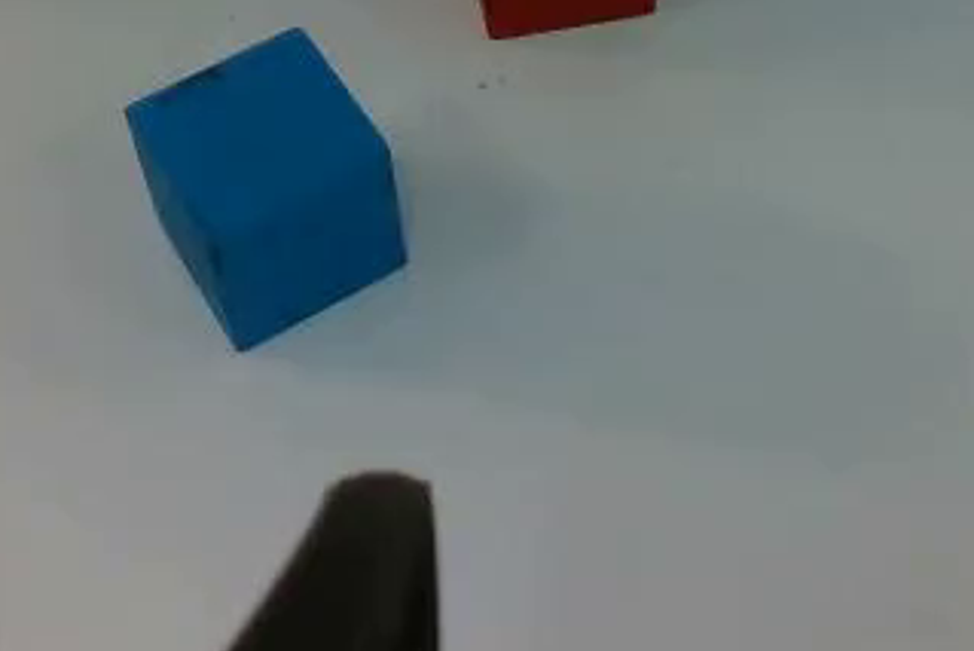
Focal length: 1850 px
### the blue cube, width
Around 6.0 centimeters across.

### How much distance separates the camera from the blue cube?
It's 44.8 centimeters away.

